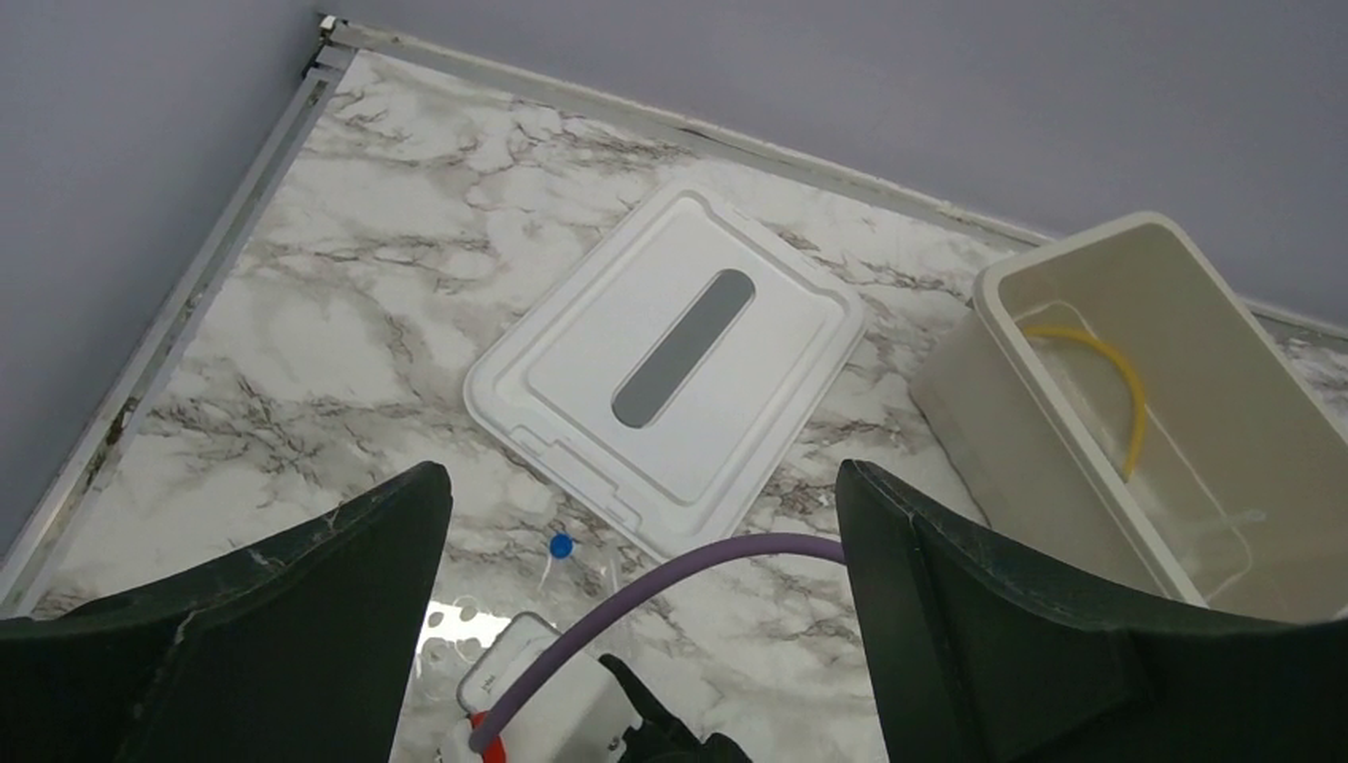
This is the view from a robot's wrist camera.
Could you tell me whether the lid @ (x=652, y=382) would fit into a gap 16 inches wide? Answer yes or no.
yes
